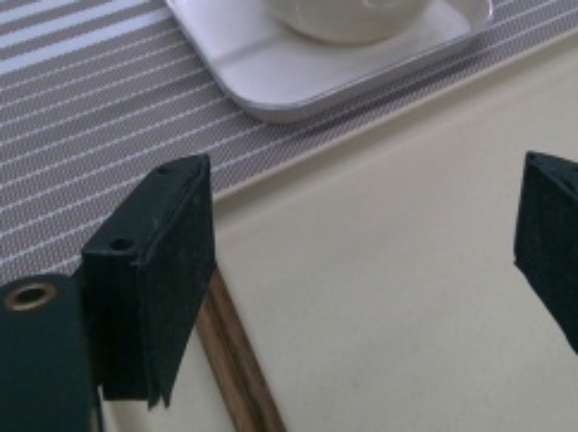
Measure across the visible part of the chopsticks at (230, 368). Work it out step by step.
Actual size ≈ 1.3 cm
Endpoints: (216, 374), (254, 358)
Size in pixels = sqrt((254 - 216)^2 + (374 - 358)^2) = 41 px
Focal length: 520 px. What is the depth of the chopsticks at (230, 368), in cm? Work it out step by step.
Depth = focal length * actual size / size in pixels = 520 * 1.3 / 41 = 16.5 cm
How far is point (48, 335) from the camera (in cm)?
5.9
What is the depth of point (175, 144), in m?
0.235
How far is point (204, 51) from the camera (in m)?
0.252
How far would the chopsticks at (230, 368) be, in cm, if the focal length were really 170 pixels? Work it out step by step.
Depth = focal length * actual size / size in pixels = 170 * 1.3 / 41 = 5.4 cm
